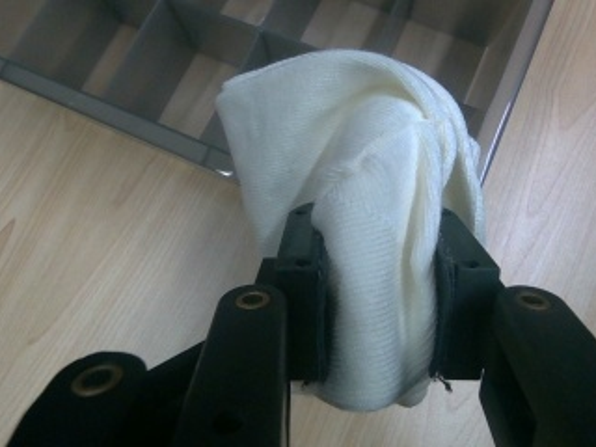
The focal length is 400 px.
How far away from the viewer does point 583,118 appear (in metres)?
0.227

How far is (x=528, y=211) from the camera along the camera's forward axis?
221mm

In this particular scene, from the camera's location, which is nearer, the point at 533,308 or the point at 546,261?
the point at 533,308

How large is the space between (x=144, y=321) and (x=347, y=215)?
0.190m

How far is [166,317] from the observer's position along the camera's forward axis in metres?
0.235

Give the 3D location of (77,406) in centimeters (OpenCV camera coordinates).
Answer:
(-2.9, 2.4, 5.5)

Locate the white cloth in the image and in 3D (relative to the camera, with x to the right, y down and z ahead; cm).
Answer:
(375, 187), at (1.6, -0.8, 8.4)

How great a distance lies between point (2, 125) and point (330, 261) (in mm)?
282

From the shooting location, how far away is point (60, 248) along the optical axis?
25.1 cm

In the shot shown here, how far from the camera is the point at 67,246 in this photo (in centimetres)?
25.1

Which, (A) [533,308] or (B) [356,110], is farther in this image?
(B) [356,110]

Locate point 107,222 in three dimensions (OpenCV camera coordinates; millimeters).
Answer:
(-114, -1, 251)

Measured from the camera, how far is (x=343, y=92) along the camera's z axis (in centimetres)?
9.9

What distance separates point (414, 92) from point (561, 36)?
220 mm

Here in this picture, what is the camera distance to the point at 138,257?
24.4 centimetres

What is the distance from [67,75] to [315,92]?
22.6 cm

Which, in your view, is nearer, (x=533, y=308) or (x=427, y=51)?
(x=533, y=308)

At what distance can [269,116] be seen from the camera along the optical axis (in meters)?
0.108
